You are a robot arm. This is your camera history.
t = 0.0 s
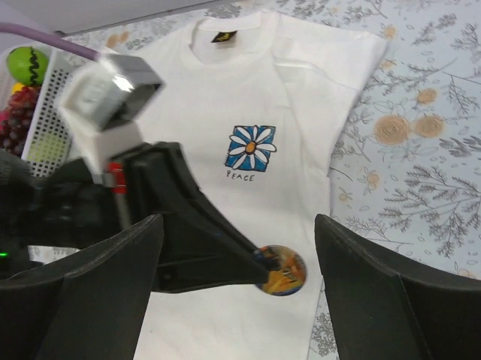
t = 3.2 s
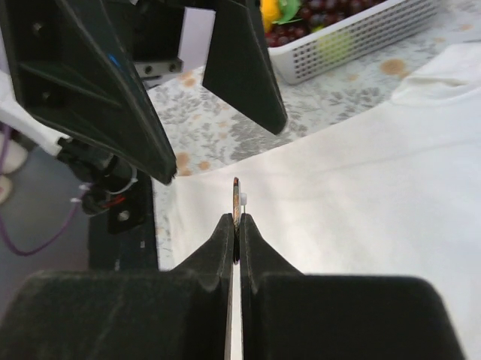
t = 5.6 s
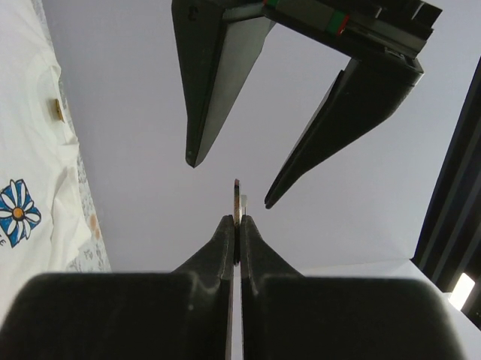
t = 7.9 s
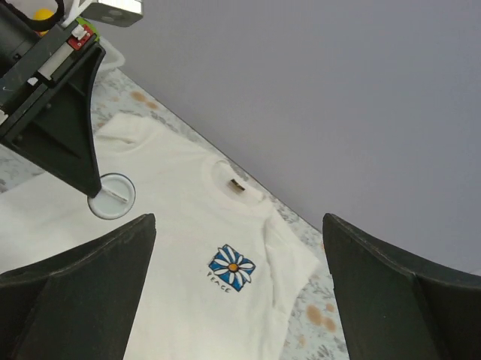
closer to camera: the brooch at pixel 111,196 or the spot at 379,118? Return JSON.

{"result": "brooch at pixel 111,196"}

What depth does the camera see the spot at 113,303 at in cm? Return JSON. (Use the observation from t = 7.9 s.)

{"result_cm": 10.1}

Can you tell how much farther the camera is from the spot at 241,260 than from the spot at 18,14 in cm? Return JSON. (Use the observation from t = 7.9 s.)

{"result_cm": 36.5}

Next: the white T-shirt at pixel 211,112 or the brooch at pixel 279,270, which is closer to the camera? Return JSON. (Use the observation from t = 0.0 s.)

{"result": "brooch"}

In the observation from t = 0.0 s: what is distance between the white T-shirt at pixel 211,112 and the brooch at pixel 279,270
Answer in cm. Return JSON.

{"result_cm": 35.4}

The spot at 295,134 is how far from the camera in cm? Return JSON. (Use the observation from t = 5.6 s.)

{"result_cm": 74.1}

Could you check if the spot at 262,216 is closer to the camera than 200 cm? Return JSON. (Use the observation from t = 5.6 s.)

{"result": true}

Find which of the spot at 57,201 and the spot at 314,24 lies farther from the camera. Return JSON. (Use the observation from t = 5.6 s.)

{"result": "spot at 57,201"}

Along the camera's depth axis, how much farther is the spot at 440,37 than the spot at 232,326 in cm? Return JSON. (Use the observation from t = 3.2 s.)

{"result_cm": 41.1}

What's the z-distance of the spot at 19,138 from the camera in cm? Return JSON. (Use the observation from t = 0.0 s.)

{"result_cm": 60.2}

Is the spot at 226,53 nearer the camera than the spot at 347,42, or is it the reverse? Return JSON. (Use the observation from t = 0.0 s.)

{"result": "spot at 347,42"}

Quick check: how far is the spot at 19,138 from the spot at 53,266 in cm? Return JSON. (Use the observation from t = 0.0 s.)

{"result_cm": 66.8}

